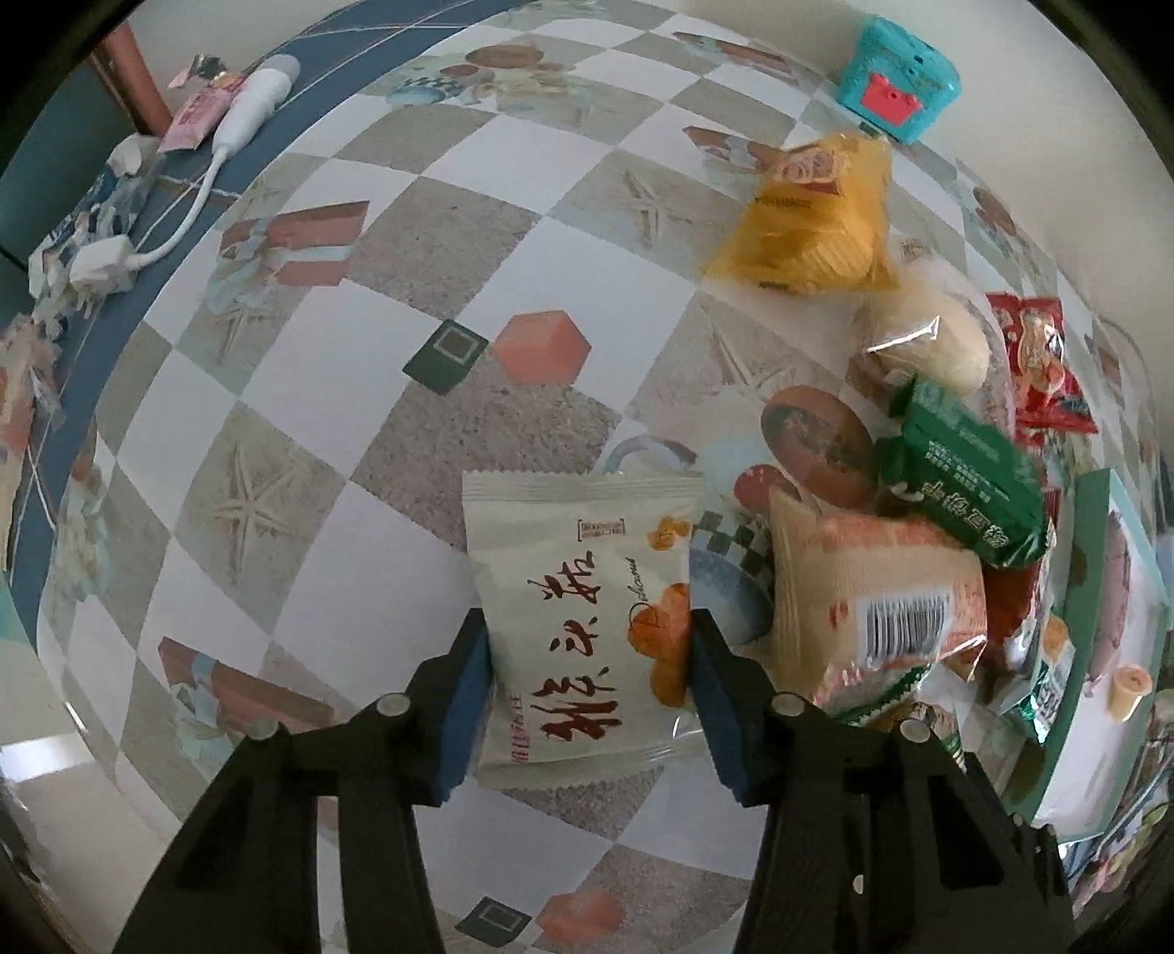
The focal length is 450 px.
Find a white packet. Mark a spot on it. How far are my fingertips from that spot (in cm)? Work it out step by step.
Where the fingertips would meet: pixel (584, 621), depth: about 13.1 cm
White packet: pixel (580, 564), depth: about 9.9 cm
Ahead = object depth - fingertip depth = 9.9 - 13.1 = -3.2 cm
Right of the fingertips: about -0.1 cm
Down from the fingertips: about -2.1 cm
Distance = sqrt(ahead^2 + right^2 + down^2) = sqrt((-3.2)^2 + (-0.1)^2 + (-2.1)^2) = 3.8 cm
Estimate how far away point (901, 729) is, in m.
0.059
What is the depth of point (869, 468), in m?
0.143
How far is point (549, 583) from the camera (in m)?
0.100
